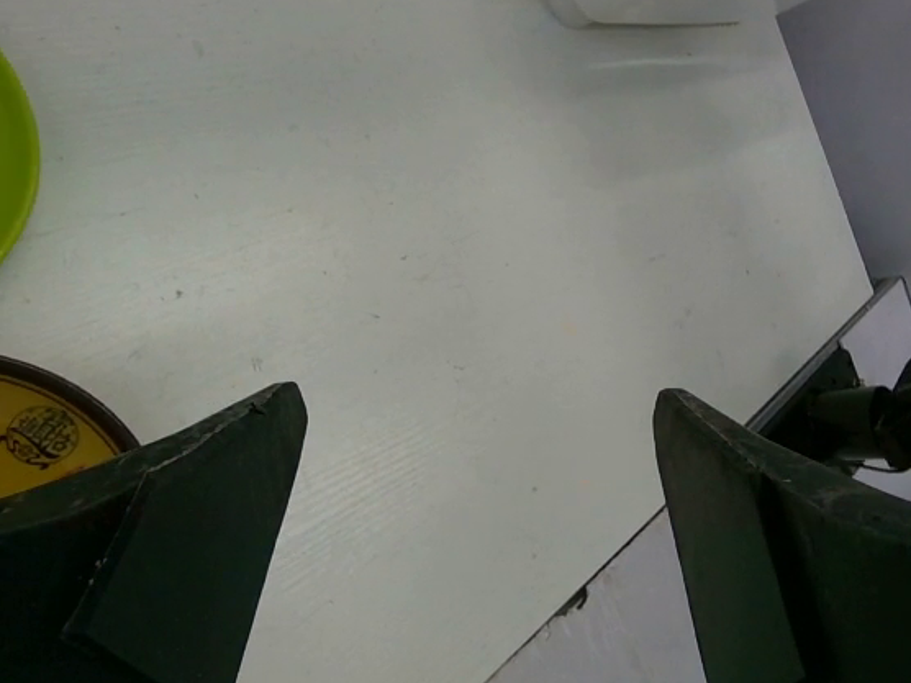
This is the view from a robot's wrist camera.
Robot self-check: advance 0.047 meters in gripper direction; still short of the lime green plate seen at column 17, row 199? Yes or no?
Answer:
Yes.
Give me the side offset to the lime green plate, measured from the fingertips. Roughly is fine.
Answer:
Around 0.17 meters left.
